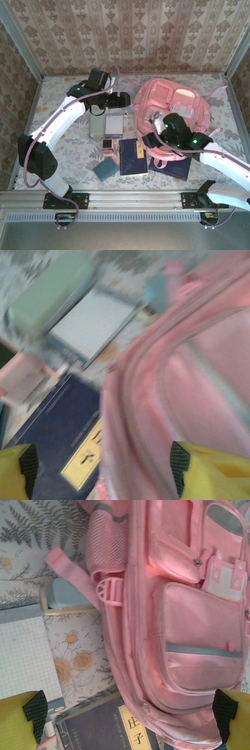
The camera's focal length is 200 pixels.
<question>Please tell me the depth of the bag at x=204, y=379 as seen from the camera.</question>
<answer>169 mm.</answer>
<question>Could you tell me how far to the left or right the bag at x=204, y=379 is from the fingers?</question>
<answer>Right: 86 mm.</answer>
